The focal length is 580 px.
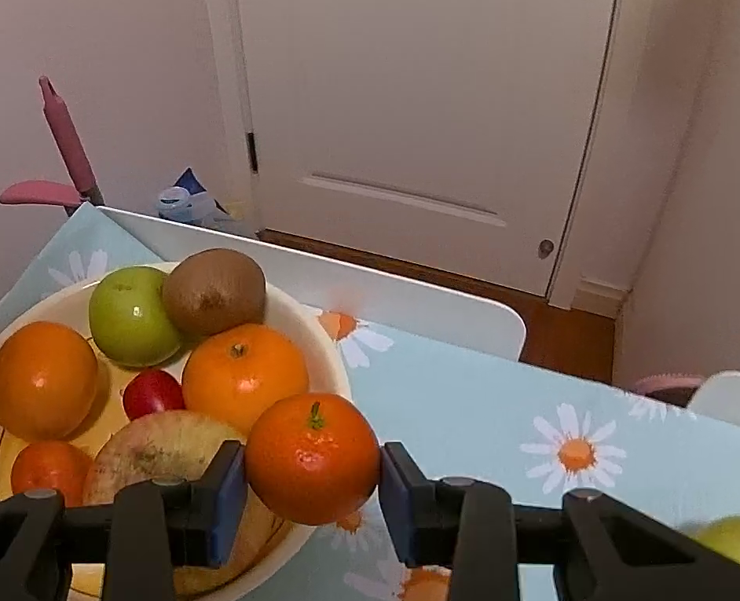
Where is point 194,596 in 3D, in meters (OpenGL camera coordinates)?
(-0.063, -0.110, -0.190)

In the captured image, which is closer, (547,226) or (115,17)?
(115,17)

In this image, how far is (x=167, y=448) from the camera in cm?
19.5

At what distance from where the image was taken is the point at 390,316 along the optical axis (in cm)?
32.1

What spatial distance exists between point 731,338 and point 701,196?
0.338 metres

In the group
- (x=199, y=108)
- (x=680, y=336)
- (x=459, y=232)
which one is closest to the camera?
(x=680, y=336)

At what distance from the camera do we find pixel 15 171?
2.532 ft

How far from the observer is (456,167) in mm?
1247

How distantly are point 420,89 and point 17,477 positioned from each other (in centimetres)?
109.3

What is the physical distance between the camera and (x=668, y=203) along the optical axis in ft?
3.549

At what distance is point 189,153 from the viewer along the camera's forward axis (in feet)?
4.081

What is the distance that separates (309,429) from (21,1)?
0.872 meters

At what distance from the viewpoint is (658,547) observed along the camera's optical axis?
74mm

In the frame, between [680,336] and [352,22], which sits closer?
[680,336]

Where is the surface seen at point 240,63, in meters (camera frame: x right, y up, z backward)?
(-0.280, 0.537, -1.223)

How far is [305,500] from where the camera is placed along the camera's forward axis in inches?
4.97

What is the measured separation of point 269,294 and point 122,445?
0.125m

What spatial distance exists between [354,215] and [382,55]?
1.436ft

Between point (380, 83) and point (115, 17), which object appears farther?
point (380, 83)

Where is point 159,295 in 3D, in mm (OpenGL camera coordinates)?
(-103, 3, -276)

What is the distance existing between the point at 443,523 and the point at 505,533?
19 mm

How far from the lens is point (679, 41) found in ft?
2.888

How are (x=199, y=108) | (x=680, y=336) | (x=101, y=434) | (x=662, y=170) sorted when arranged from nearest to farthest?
1. (x=101, y=434)
2. (x=680, y=336)
3. (x=662, y=170)
4. (x=199, y=108)
